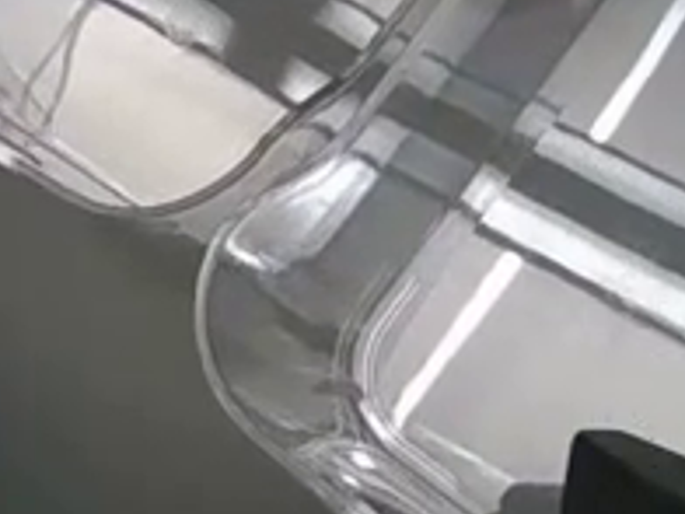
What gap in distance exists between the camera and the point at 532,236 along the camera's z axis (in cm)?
31.5

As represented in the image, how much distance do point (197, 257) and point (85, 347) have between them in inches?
1.68

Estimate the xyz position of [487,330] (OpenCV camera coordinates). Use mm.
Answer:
(36, 19, 311)

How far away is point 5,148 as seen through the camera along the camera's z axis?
0.769 ft

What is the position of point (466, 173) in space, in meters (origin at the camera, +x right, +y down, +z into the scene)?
(0.031, -0.023, 0.322)

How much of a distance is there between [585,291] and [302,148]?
0.370 ft

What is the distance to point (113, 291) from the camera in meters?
0.329

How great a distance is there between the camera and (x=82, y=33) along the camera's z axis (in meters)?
0.351

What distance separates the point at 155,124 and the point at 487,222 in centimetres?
10.1

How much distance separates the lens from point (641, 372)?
11.93 inches

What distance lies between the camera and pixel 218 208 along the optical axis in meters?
0.222

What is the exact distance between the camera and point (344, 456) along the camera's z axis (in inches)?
12.04

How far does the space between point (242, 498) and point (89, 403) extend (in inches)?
2.08

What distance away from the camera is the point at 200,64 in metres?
0.342

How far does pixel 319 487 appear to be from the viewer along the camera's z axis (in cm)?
20.1

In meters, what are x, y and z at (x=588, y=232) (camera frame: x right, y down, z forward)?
(0.061, -0.006, 0.313)
